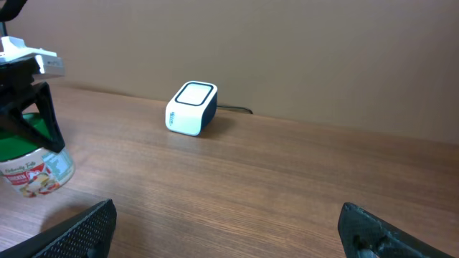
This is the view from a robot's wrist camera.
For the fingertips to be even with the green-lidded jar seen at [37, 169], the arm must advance 14.3 cm.
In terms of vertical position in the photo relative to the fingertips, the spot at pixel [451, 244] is further down.
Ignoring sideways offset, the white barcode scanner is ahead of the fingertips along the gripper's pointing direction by 40.5 cm.
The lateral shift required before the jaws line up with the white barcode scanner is 8.0 cm left.
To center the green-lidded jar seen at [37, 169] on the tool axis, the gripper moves 21.4 cm left and 7.9 cm down.
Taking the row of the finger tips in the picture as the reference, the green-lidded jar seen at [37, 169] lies above it.
